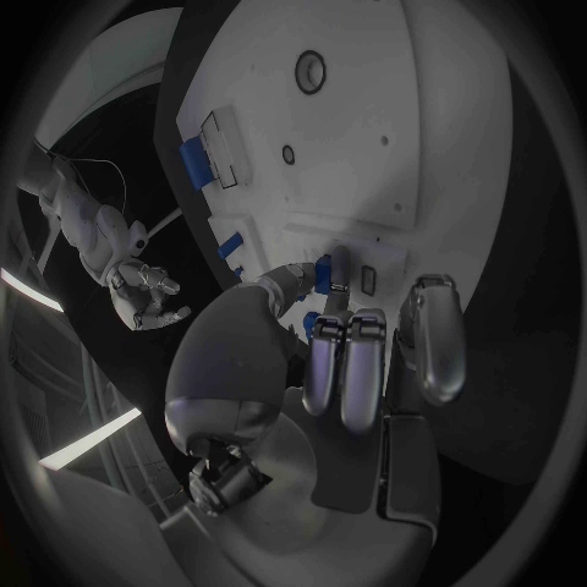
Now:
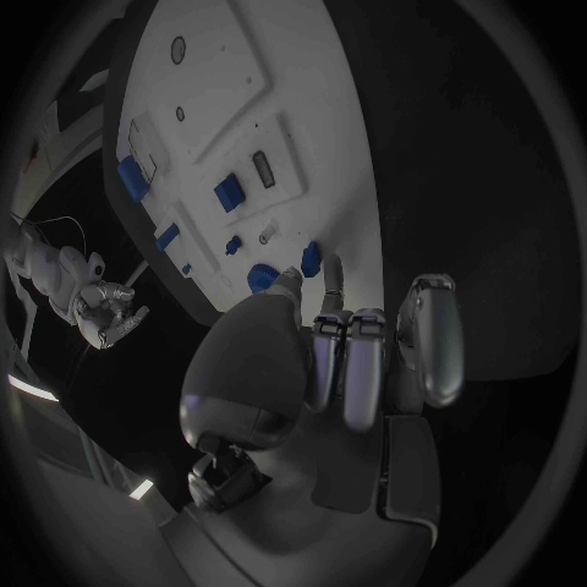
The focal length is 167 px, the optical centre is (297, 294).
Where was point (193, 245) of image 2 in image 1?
[256, 262]
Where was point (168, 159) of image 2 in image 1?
[250, 176]
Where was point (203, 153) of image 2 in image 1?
[304, 212]
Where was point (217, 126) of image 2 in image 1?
[335, 210]
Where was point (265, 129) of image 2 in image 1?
[388, 260]
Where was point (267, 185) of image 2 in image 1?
[364, 292]
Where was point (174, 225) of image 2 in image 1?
[238, 235]
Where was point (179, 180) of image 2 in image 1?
[258, 201]
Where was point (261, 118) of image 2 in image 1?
[385, 238]
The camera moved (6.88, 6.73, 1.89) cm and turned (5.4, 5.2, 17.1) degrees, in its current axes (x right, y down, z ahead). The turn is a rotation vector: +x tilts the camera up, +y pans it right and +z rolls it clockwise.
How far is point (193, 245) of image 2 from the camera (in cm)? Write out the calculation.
Match in image 1: (256, 262)
Lens distortion: too large to triangulate
Estimated depth ≈ 22.2 cm
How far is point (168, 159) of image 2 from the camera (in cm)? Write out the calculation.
Match in image 1: (250, 176)
Lens distortion: too large to triangulate
Estimated depth ≈ 14.3 cm
